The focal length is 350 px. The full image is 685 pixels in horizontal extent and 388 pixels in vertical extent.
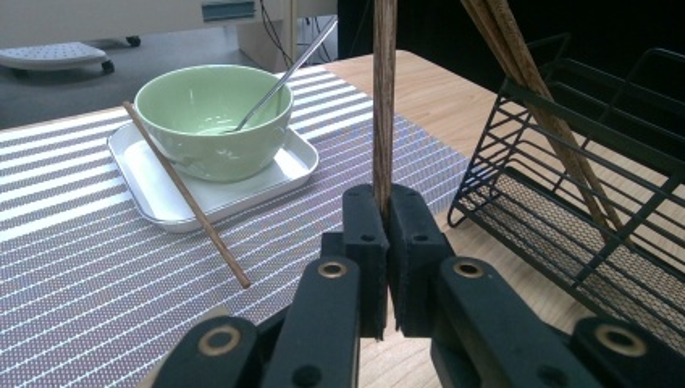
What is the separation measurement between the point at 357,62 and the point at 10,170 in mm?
431

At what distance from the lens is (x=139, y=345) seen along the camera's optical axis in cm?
19.9

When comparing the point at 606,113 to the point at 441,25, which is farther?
the point at 441,25

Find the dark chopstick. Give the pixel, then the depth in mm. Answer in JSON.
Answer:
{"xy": [385, 97], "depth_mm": 97}

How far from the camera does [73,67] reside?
154.2 cm

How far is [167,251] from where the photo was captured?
0.811ft

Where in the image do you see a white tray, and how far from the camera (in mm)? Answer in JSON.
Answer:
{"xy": [162, 198], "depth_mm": 281}

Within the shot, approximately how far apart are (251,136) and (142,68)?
1823 millimetres

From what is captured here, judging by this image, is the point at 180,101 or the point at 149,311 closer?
the point at 149,311

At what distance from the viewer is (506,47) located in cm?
18.8

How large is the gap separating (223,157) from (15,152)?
0.206 m

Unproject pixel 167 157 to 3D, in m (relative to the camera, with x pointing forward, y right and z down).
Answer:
(0.278, -0.140, -0.029)

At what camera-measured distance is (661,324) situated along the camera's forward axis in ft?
0.760

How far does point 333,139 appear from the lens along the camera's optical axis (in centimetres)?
37.2

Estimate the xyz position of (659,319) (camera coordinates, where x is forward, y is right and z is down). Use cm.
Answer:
(21.7, 19.7, 7.8)

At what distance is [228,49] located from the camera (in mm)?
2002

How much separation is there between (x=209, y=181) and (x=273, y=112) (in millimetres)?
87

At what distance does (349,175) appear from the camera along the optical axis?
1.087 feet

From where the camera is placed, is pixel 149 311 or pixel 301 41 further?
pixel 301 41
